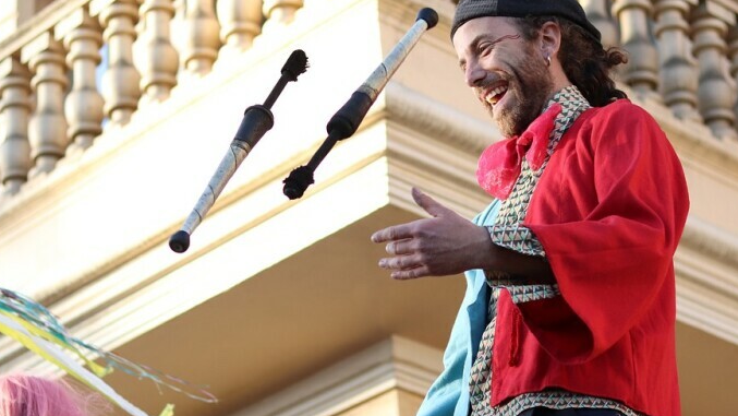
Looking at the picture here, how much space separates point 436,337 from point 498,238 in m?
6.63

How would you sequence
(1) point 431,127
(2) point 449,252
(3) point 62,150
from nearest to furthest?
1. (2) point 449,252
2. (1) point 431,127
3. (3) point 62,150

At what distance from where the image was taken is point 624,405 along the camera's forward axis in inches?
271

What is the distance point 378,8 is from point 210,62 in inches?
53.4

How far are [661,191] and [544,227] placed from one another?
17.0 inches

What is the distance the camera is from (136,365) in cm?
1219

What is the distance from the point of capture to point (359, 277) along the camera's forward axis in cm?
1259

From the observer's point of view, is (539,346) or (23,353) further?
(23,353)

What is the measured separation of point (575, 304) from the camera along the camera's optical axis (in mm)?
6620

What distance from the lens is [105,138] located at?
45.6 feet

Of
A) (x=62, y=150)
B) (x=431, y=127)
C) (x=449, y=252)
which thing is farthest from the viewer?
(x=62, y=150)

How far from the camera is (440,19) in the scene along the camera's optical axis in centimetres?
1253

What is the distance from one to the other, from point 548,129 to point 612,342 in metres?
0.85

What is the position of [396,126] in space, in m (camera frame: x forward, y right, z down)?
(12.03, 0.09, -0.27)

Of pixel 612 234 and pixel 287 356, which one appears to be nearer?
pixel 612 234

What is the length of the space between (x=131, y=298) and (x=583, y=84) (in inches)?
221

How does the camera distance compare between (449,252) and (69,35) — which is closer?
(449,252)

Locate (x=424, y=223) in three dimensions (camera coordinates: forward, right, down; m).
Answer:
(6.56, 0.10, 0.03)

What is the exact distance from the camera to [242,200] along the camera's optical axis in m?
12.7

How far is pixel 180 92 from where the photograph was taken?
44.3ft

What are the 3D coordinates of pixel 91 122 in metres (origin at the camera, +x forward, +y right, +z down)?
(14.22, -1.08, -0.33)

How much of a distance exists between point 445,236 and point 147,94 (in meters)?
7.37

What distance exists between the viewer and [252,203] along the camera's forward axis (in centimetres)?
1257
